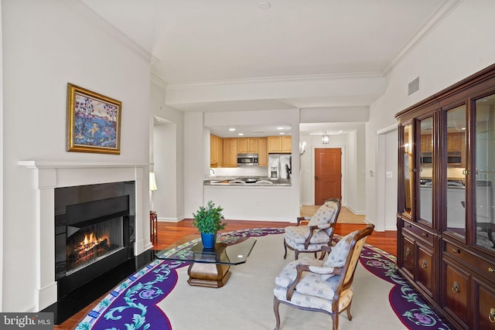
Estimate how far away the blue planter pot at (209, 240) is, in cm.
295.9
